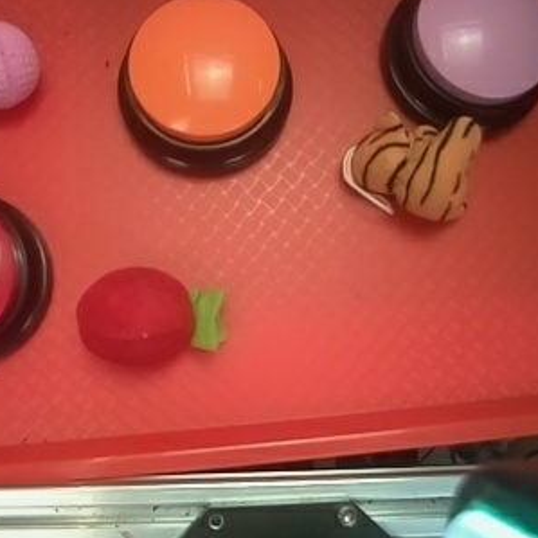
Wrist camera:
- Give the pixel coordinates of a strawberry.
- <137, 317>
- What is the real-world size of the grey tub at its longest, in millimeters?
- Not in the image
